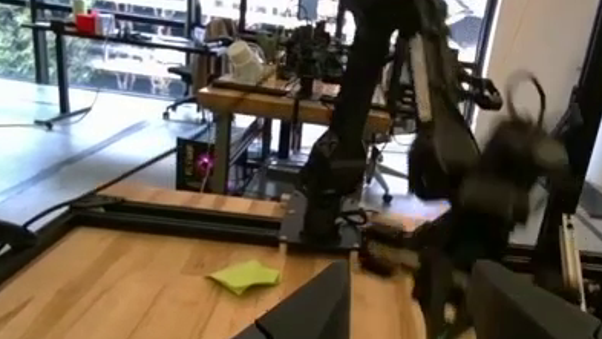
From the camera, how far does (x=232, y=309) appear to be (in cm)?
59.7

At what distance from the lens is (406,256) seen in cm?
42.3

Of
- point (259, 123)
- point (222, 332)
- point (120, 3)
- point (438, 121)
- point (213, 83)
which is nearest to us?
point (438, 121)

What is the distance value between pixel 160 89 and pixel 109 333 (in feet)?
15.468

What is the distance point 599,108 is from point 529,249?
0.842ft

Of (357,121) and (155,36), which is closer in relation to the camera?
(357,121)

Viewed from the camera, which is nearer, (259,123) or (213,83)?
(213,83)

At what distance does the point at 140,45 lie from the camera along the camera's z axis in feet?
13.675

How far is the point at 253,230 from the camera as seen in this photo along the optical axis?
785 mm

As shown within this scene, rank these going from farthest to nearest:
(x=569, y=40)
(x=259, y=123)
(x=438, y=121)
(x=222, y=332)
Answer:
(x=569, y=40) > (x=259, y=123) > (x=222, y=332) > (x=438, y=121)

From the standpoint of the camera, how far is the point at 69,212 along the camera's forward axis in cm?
77.8

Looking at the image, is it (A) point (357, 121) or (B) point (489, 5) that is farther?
(B) point (489, 5)

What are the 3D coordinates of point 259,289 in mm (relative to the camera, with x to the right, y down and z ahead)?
(-52, 154, 644)

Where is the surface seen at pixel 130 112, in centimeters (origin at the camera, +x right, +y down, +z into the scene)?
(-159.7, -53.1, 503.2)

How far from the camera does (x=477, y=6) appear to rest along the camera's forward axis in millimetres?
4433

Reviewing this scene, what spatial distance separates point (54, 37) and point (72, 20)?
66.8 centimetres

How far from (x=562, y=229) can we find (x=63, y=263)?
2.298ft

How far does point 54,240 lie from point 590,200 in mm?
4347

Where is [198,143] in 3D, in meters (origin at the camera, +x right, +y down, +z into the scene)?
(-0.522, -0.131, 2.690)

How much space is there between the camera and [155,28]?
469.1 centimetres

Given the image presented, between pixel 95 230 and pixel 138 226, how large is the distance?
0.059m

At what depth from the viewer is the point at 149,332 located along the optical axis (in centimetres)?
54.6

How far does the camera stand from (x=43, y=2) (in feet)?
15.649
